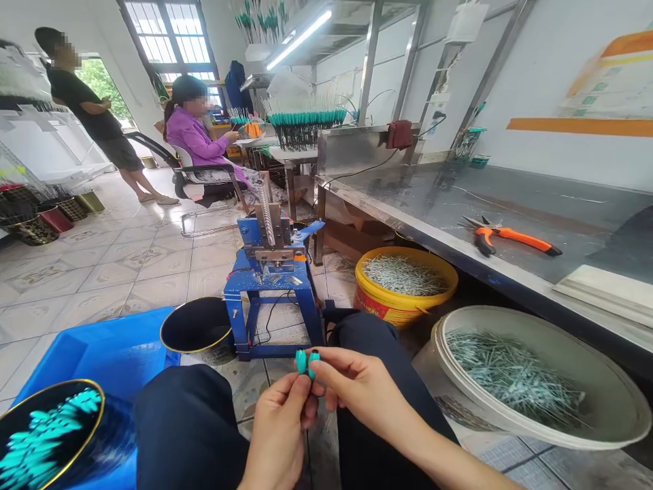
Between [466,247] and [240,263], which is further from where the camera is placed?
[240,263]

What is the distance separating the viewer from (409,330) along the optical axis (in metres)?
0.95

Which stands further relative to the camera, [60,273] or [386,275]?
[60,273]

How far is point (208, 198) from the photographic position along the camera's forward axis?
4.975ft

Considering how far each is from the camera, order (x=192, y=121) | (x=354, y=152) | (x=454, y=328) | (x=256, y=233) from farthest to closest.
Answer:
(x=192, y=121), (x=354, y=152), (x=454, y=328), (x=256, y=233)

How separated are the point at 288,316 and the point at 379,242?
76.4 centimetres

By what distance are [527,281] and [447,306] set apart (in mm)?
555

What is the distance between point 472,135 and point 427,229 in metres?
0.78

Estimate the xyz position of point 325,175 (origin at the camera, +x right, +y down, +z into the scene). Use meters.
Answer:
(-0.009, -0.366, 0.866)

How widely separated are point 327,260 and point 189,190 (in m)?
1.12

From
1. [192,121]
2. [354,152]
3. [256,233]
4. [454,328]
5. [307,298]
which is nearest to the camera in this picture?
[256,233]

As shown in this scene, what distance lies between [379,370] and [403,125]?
38.58 inches

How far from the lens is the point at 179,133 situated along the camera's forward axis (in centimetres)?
114.1

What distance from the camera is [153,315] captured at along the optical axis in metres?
0.83

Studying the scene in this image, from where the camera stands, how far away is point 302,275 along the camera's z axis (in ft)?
1.88

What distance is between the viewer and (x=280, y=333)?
0.90 metres

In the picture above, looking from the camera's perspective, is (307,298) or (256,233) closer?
(256,233)

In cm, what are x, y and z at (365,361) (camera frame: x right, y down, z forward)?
(3.9, 16.6, 24.4)

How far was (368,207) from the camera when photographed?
24.59 inches

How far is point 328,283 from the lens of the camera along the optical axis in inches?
46.35

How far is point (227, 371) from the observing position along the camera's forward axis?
2.469 ft

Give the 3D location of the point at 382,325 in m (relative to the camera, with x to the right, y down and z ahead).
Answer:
(0.104, 0.208, 0.448)

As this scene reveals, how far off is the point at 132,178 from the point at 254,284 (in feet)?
8.84
